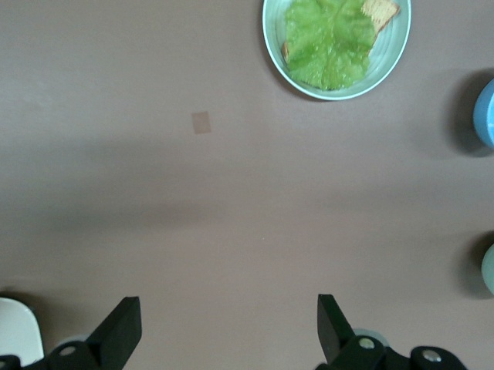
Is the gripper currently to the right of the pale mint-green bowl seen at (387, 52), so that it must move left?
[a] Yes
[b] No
b

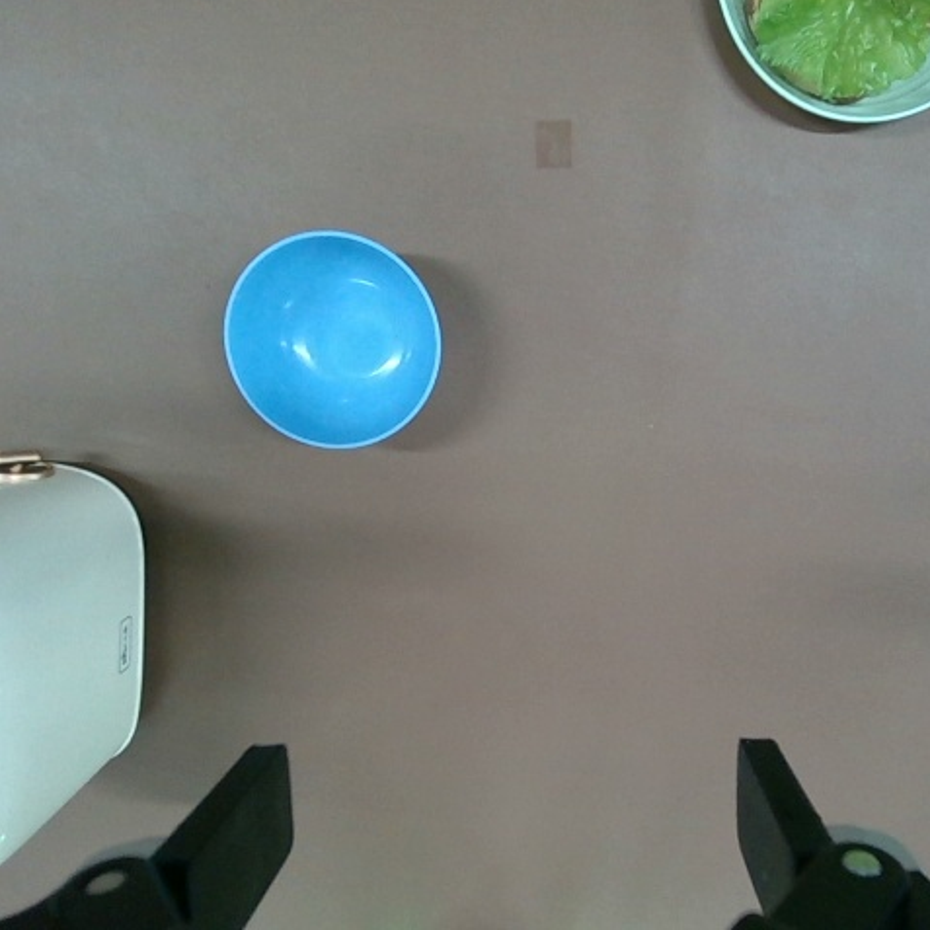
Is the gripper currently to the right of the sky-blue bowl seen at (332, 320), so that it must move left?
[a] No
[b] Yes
b

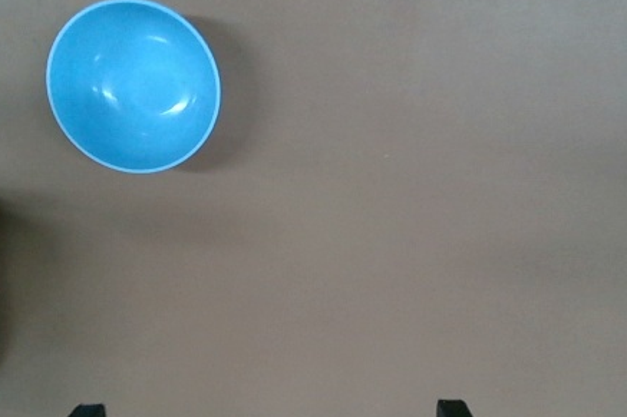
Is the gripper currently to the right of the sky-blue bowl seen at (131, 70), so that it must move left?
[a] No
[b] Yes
b

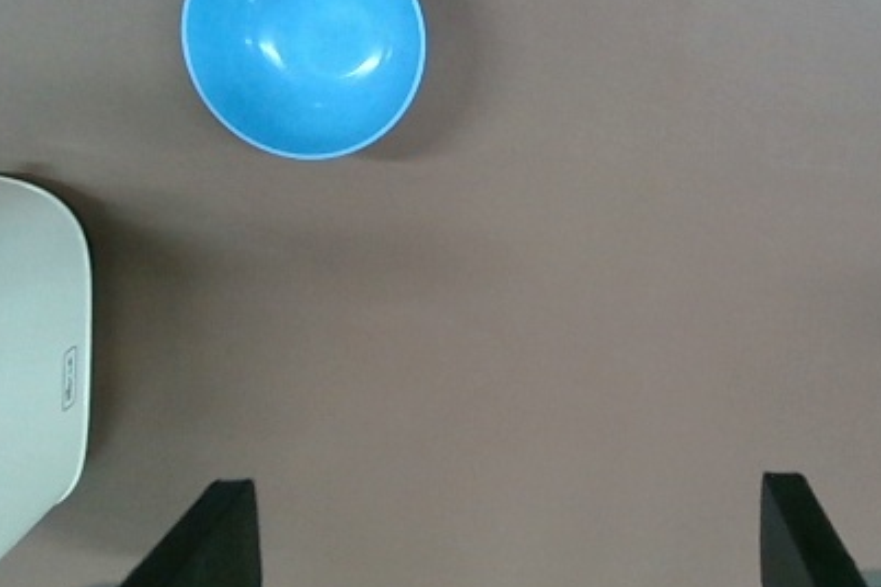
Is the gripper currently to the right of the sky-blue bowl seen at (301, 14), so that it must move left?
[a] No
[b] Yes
b

